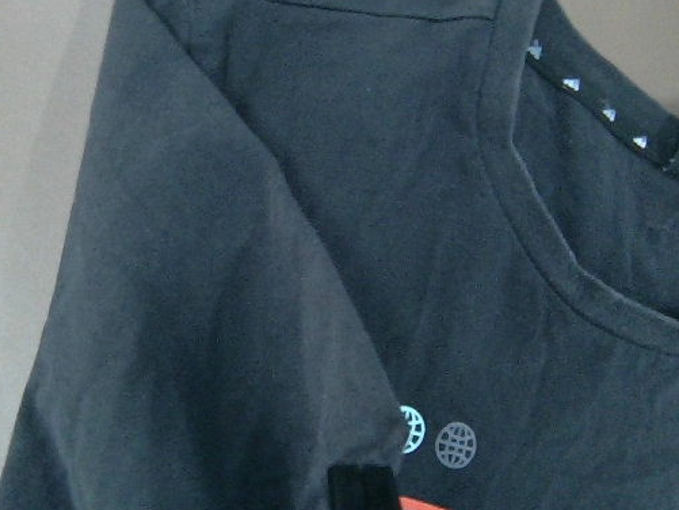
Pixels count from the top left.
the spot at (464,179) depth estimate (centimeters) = 28.5
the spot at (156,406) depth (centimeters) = 21.9
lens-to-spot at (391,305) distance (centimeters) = 27.2
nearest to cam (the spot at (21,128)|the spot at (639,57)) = spot at (21,128)
